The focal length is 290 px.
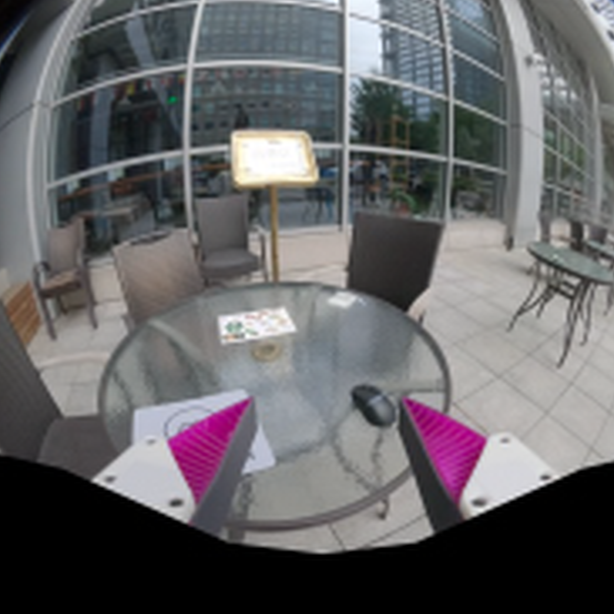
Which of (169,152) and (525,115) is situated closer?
(169,152)

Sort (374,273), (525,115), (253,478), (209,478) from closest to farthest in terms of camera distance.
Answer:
(209,478), (253,478), (374,273), (525,115)

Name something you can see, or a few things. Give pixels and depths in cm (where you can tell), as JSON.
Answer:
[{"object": "tall glass-fronted building", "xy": [266, 31]}, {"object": "lectern-like sign board", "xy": [273, 159], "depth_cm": 132.7}, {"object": "round glass table", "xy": [283, 367]}, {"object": "small dark mouse", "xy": [374, 407], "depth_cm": 52.6}, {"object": "white printed sheet", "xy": [256, 327], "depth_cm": 86.2}]

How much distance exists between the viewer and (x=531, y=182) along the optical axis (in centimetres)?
378.1

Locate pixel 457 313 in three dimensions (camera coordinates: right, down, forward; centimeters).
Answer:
(134.4, 7.6, 238.4)

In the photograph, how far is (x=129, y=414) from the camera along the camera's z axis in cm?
53.4

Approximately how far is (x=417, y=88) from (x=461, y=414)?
384.1 cm

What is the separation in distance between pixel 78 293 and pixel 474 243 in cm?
559.3

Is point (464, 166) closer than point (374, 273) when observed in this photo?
No

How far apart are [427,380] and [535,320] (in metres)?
2.425

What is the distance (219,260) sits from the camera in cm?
252.8

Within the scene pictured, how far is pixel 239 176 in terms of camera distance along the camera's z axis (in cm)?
126.6

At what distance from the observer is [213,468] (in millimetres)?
91

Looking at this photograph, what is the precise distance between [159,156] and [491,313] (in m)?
3.664

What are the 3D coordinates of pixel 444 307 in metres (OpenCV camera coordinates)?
(1.264, 0.013, 2.504)

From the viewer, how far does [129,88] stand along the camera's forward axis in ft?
6.456

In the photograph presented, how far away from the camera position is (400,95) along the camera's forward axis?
2932 mm

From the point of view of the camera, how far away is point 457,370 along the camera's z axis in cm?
172.6
